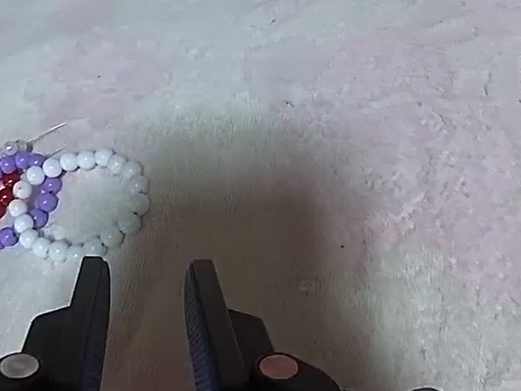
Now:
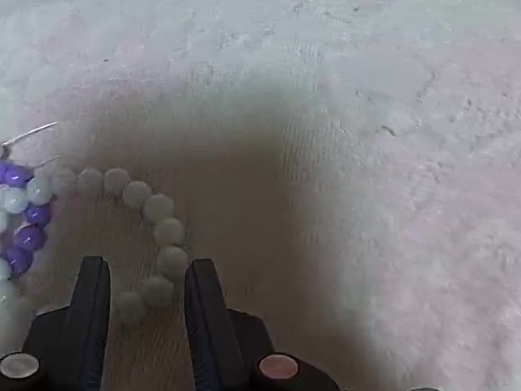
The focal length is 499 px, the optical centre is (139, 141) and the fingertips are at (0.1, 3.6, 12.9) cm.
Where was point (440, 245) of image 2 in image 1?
[321, 176]
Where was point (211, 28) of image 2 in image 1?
[173, 46]
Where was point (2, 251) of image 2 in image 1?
[27, 210]
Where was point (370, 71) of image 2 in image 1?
[279, 65]
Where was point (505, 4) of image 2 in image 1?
[394, 0]
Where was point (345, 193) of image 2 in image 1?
[256, 148]
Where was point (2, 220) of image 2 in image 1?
[27, 189]
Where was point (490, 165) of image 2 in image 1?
[367, 120]
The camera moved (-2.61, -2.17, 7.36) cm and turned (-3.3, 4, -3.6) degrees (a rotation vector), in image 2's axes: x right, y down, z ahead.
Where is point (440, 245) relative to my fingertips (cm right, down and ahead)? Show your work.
Same point in image 1: (321, 176)
Lens distortion: too large to triangulate
Estimated depth ≈ 12.0 cm
Right of the camera ≈ 8.5 cm
Down from the camera ≈ 2.9 cm
From the fingertips = (right, down, depth) − fingertips = (8.5, 2.9, 12.0) − (0.1, 3.6, 12.9) = (8.4, -0.7, -0.9) cm
Between the fingers? no
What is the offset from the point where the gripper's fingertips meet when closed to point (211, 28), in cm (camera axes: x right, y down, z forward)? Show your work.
Same point in image 1: (173, 46)
Lens distortion: small
Without the rotation = (173, 46) rotated by (3.3, -4, 3.6) degrees = (145, 17)
Shift in x = 145 − 211 = -66 px
Pixels from centre = 145 − 139 = 6 px
Depth = (focal length × move right − pixels from centre × move ahead) ÷ shift = (499 × (-2.61) − 6 × 7.36) ÷ (-66) = (-1302.39 − 44.16) ÷ (-66) = -1346.55 ÷ (-66) = 20.4 cm
Right of the camera = (x − centre x) × depth ÷ focal length = (211 − 139) × 20.4 ÷ 499 = 2.9 cm
Down from the camera = (y − centre y) × depth ÷ focal length = (28 − 141) × 20.4 ÷ 499 = -4.6 cm
From the fingertips = (right, down, depth) − fingertips = (2.9, -4.6, 20.4) − (0.1, 3.6, 12.9) = (2.8, -8.2, 7.5) cm
Between the fingers? no
